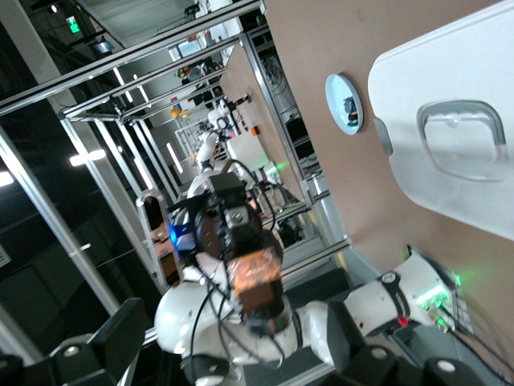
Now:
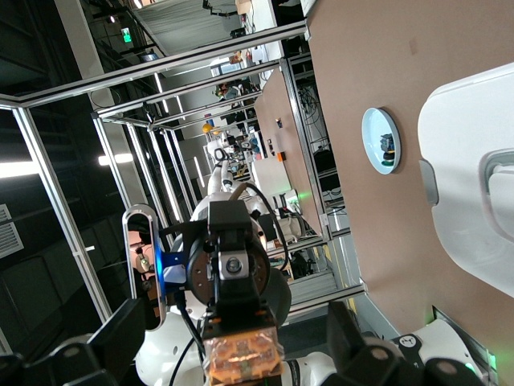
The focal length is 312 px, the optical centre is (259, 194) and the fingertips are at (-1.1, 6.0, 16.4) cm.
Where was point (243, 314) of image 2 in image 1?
[250, 247]
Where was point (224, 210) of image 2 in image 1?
[222, 179]
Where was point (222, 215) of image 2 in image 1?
[222, 183]
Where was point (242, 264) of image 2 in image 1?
[243, 214]
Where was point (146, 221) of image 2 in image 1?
[156, 202]
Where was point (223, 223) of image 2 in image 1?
[224, 188]
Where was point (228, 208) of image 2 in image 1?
[225, 178]
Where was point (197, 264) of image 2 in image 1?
[205, 228]
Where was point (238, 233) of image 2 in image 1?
[236, 194]
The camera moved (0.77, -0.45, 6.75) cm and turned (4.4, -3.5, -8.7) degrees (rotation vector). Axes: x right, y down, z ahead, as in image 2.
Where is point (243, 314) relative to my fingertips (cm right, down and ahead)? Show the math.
Same point in image 1: (250, 247)
Lens distortion: small
With the camera's turn undone = (250, 247) rotated by (-4.4, 3.5, 8.7) degrees = (259, 271)
Shift in y = 271 - 314 = -43 px
Pixels from centre = 271 - 194 = 77 px
Depth = (focal length * move down - pixels from centre * move ahead) / shift = (312 * (-0.45) - 77 * 6.75) / (-43) = (-140.4 - 519.75) / (-43) = -660.15 / (-43) = 15.4 cm
Right of the camera = (x - centre x) * depth / focal length = (243 - 259) * 15.4 / 312 = -0.8 cm
Down from the camera = (y - centre y) * depth / focal length = (314 - 194) * 15.4 / 312 = 5.9 cm
From the fingertips = (right, down, depth) - fingertips = (-0.8, 5.9, 15.4) - (-1.1, 6.0, 16.4) = (0.3, -0.1, -1.0) cm
If I closed now, would that point be between the fingertips? yes
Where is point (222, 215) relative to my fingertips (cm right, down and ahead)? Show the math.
Same point in image 1: (222, 183)
Lens distortion: small, but there's too little parallax to triangulate reliably
Depth: about 21.5 cm
Right of the camera = (x - centre x) * depth / focal length = (222 - 259) * 21.5 / 312 = -2.5 cm
Down from the camera = (y - centre y) * depth / focal length = (215 - 194) * 21.5 / 312 = 1.4 cm
From the fingertips = (right, down, depth) - fingertips = (-2.5, 1.4, 21.5) - (-1.1, 6.0, 16.4) = (-1.4, -4.6, 5.1) cm
If I closed now, would that point be between the fingertips? no
